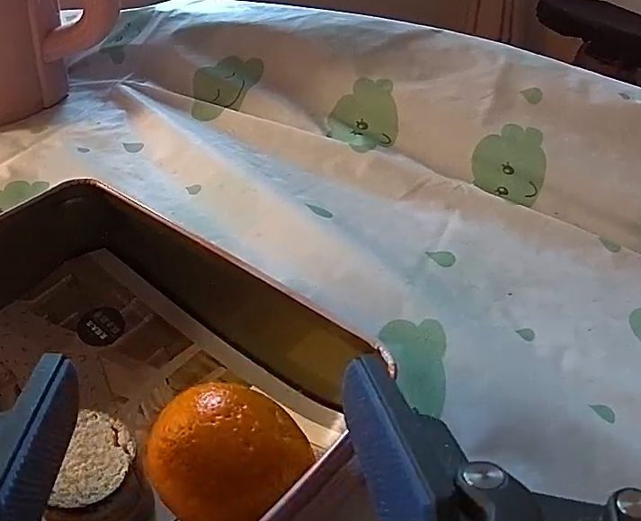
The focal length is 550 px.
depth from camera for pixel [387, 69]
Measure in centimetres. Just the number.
32.5
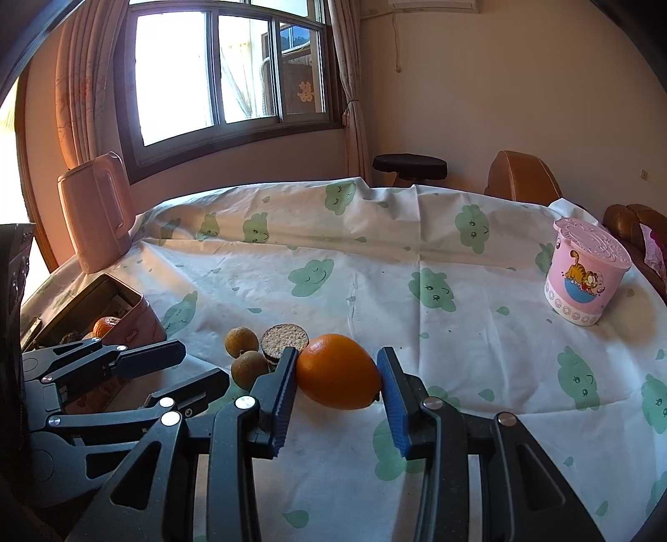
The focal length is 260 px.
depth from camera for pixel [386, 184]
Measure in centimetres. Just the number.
217.5
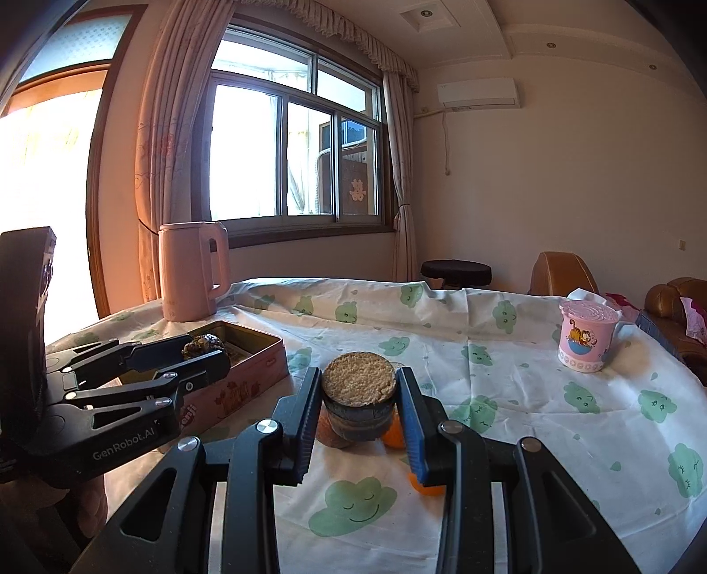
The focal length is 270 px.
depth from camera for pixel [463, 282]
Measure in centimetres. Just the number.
200.5
